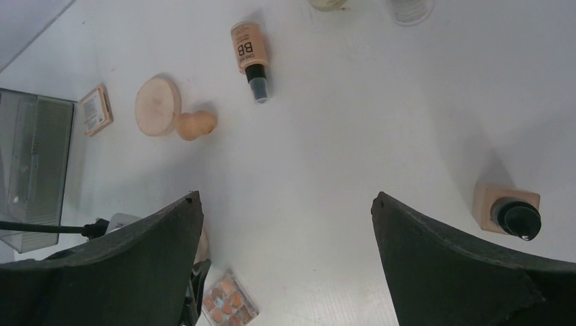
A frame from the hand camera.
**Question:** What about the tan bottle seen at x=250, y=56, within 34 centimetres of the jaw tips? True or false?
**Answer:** true

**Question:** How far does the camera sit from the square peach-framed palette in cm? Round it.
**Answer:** 38 centimetres

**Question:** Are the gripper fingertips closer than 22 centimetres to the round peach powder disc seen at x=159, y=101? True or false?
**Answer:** false

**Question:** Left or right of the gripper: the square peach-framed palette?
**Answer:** left

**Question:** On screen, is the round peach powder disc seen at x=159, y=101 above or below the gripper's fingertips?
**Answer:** above

